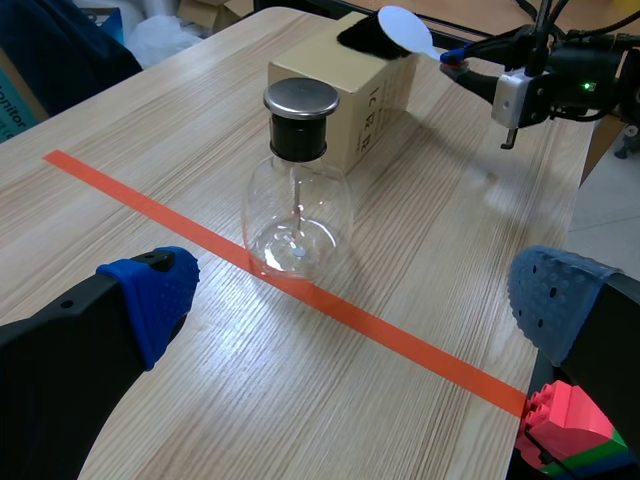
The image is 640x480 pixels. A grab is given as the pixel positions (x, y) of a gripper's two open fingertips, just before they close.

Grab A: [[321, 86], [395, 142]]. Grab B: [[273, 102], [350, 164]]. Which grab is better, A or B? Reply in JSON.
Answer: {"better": "B", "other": "misses"}

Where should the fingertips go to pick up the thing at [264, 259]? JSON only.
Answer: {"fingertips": [[252, 115], [344, 163]]}

